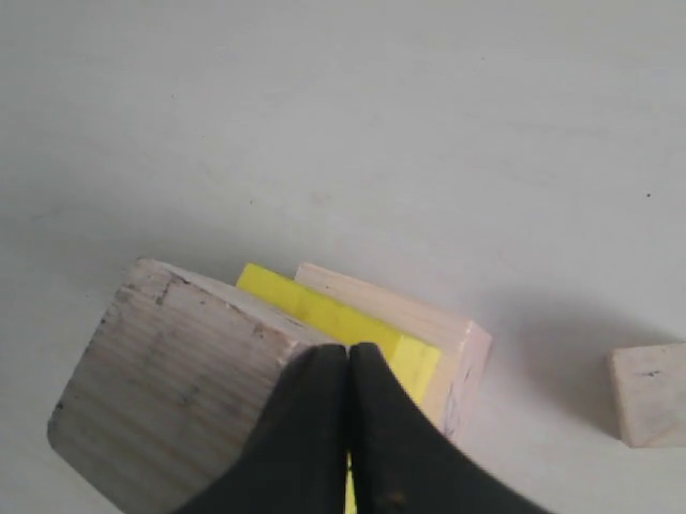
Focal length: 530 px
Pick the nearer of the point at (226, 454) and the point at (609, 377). The point at (226, 454)
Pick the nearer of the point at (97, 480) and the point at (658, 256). The point at (97, 480)
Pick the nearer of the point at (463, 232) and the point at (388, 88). The point at (463, 232)
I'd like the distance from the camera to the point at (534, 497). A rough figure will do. 10 inches
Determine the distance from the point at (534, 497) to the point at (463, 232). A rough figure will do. 5 inches
